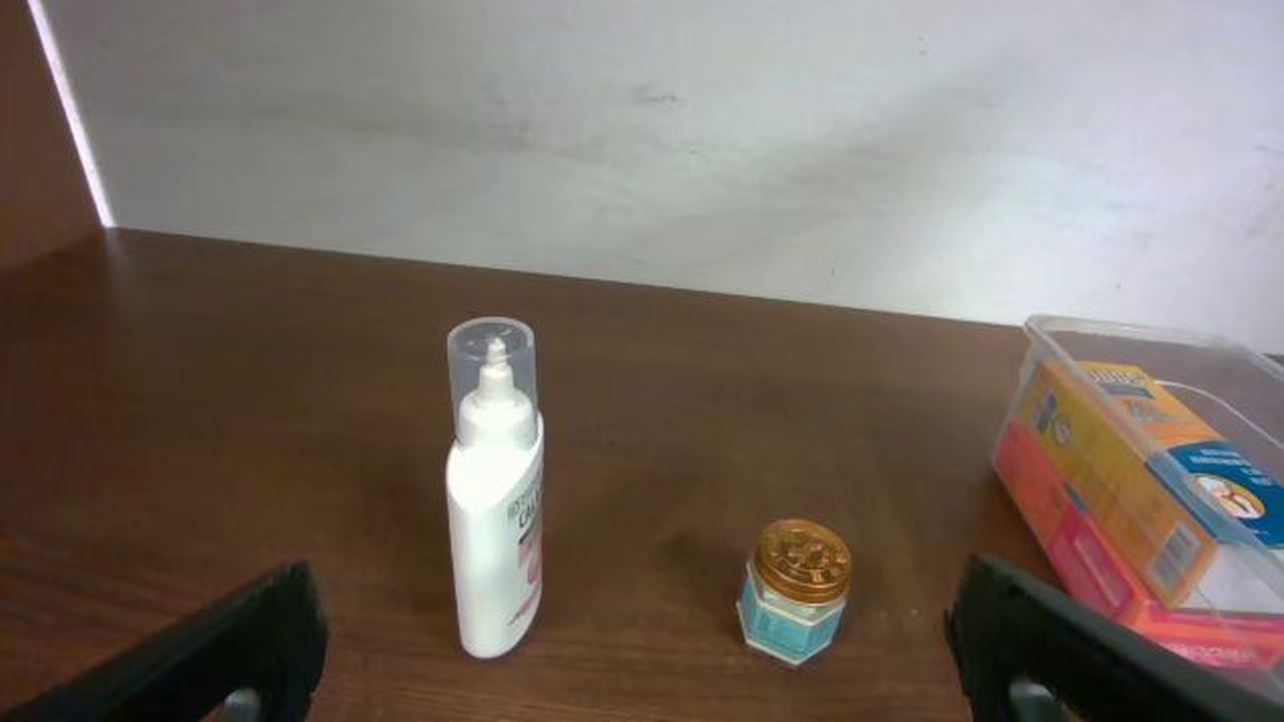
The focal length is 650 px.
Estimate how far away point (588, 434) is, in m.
0.415
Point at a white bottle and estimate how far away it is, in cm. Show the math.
Pixel: (496, 452)
Edges: (448, 487), (540, 489)
Apparent size = √((540 − 448)² + (489 − 487)²) = 92 px
Actual size ≈ 3.4 cm
Distance from the camera = focal length × actual size ÷ apparent size = 650 × 3.4 ÷ 92 = 24.0 cm
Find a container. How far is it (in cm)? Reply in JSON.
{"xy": [1138, 452], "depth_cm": 29.6}
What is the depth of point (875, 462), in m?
0.418
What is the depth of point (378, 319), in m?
0.522
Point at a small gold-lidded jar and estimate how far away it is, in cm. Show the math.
Pixel: (791, 604)
Edges: (770, 652), (817, 526)
Apparent size = √((817 − 770)² + (652 − 526)²) = 134 px
Actual size ≈ 5.8 cm
Distance from the camera = focal length × actual size ÷ apparent size = 650 × 5.8 ÷ 134 = 28.1 cm
